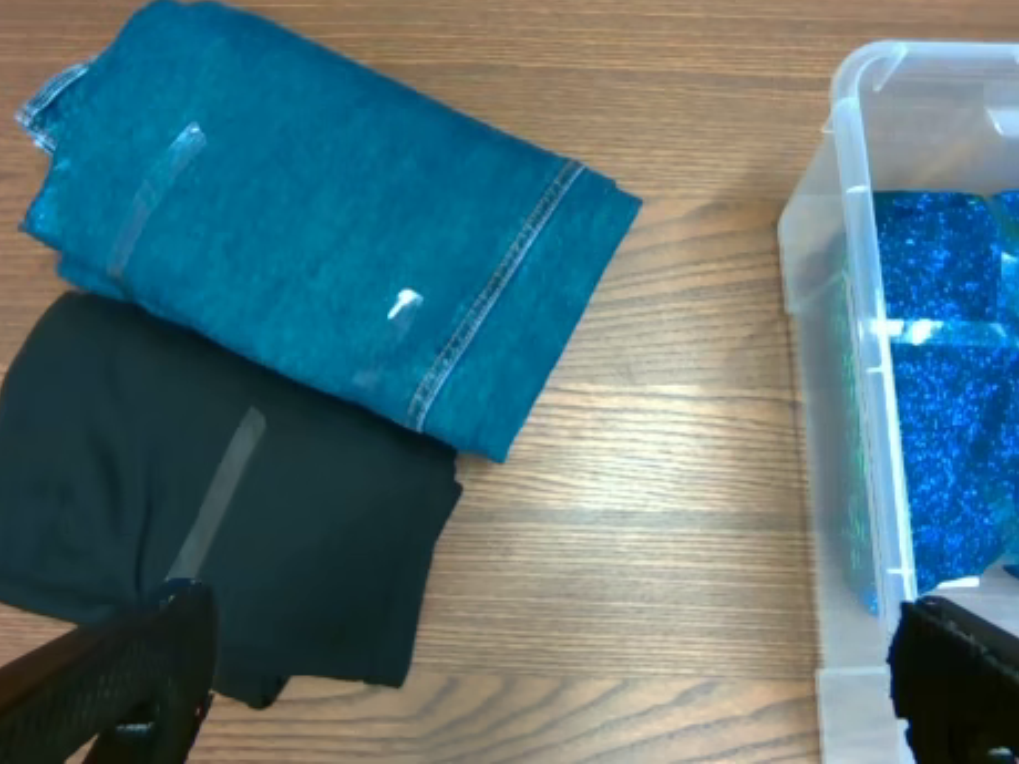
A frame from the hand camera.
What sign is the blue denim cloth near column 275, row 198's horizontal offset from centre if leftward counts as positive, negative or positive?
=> positive
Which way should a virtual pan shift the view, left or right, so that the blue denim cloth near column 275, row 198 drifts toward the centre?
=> left
